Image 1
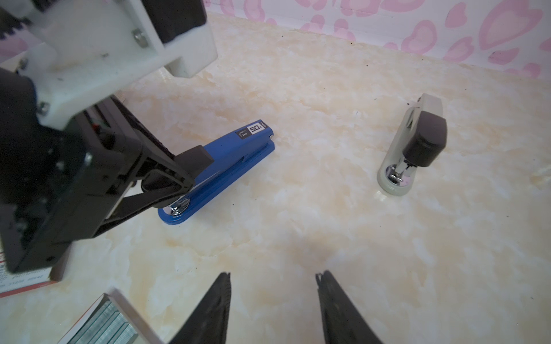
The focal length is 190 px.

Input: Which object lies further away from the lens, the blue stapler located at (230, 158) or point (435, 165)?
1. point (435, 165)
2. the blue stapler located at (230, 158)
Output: 1.
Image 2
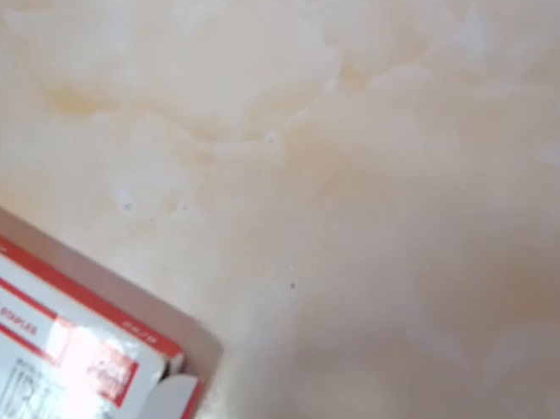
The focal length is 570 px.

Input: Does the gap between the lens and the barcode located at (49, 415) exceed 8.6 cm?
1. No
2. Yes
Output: 2.
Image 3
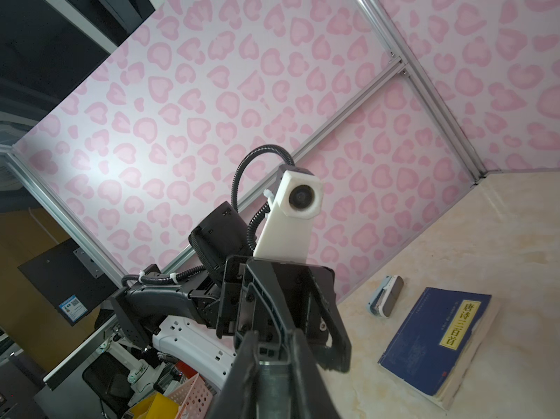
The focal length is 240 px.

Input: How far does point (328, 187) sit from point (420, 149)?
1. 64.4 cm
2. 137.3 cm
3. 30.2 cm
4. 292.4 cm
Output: 3.
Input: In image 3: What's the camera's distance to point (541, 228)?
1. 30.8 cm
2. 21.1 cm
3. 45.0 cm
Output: 3.
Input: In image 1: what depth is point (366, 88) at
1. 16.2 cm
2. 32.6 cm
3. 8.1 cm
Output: 2.
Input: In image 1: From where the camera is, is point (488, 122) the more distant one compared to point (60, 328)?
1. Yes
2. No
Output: 1.
